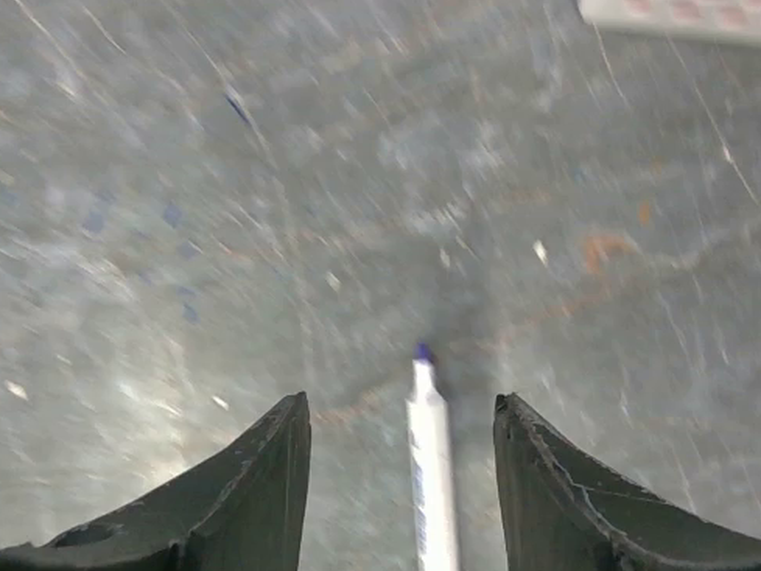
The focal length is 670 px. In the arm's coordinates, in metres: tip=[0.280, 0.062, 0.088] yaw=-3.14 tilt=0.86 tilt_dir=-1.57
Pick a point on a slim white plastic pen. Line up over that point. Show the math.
Slim white plastic pen: at (433, 517)
Where the gripper would land: (403, 372)
Gap right in the picture: about 0.011 m
Gap up in the picture: about -0.048 m
Picture right, in the arm's axes = (cos(yaw), sin(yaw)) = (cos(-3.14), sin(-3.14)) = (-1.000, -0.002)
Picture up, in the arm's axes = (-sin(yaw), cos(yaw)) = (0.002, -1.000)
Move = gap right * picture right + gap up * picture up = 0.011 * (-1.000, -0.002) + (-0.048) * (0.002, -1.000) = (-0.011, 0.048) m
Target = tip + move = (0.280, 0.062) + (-0.011, 0.048) = (0.269, 0.110) m
Distance to move = sqrt((-0.011)^2 + 0.048^2) = 0.049 m
Already lined up (within 0.02 m)? 0.049 >= 0.02, so no
